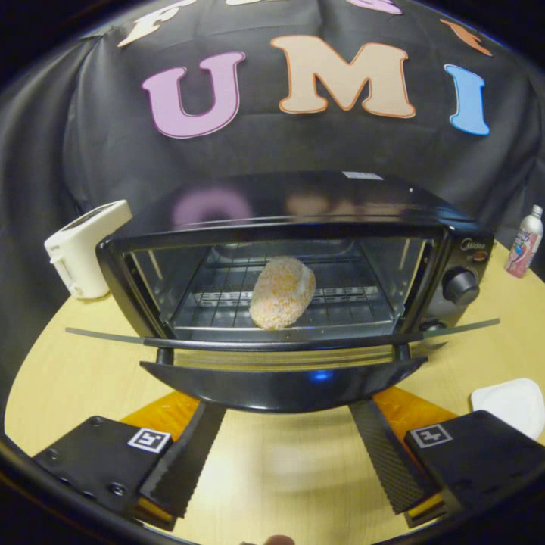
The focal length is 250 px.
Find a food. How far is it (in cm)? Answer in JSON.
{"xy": [282, 292], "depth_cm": 21.9}
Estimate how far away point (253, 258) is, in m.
0.40
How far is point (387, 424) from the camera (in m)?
0.08
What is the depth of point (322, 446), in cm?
18.5
